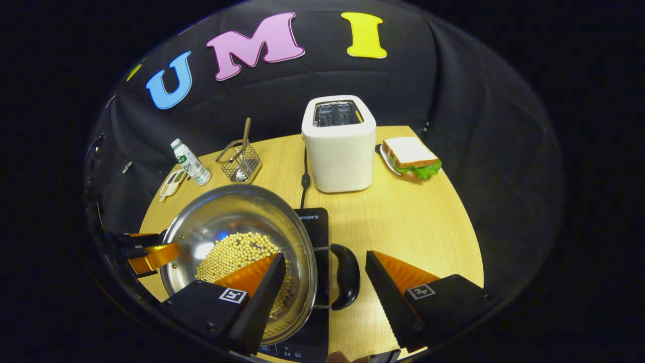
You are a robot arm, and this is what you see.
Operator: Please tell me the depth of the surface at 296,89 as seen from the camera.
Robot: Approximately 52.8 centimetres
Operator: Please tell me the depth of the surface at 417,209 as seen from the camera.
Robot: Approximately 28.3 centimetres
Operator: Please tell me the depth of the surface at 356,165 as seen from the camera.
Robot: Approximately 27.7 centimetres
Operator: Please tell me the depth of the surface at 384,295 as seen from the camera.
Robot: Approximately 8.6 centimetres
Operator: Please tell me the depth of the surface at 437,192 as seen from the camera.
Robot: Approximately 29.7 centimetres
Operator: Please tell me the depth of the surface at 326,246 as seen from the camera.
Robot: Approximately 22.4 centimetres
